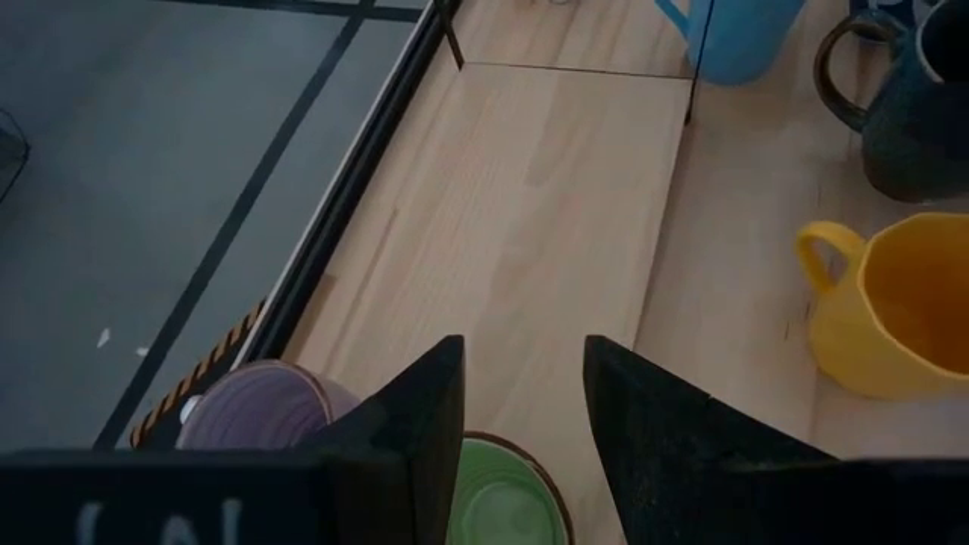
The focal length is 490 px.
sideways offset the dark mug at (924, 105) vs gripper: 23.8 cm right
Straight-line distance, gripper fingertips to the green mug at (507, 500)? 19.4 cm
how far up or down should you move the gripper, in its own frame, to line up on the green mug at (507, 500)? 15.4 cm down
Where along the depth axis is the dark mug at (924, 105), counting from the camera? 27.6 cm
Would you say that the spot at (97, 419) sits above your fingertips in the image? no
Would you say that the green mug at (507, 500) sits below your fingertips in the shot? yes
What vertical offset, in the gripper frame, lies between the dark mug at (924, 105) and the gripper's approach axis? 5.3 cm up
